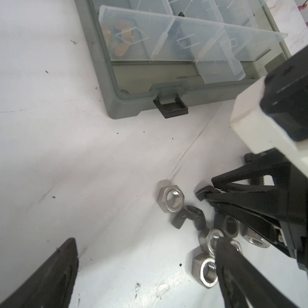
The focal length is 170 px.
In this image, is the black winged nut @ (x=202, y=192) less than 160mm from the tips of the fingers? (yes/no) yes
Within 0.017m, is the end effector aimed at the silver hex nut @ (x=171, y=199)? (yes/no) no
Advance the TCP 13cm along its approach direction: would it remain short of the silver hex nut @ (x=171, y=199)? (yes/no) no
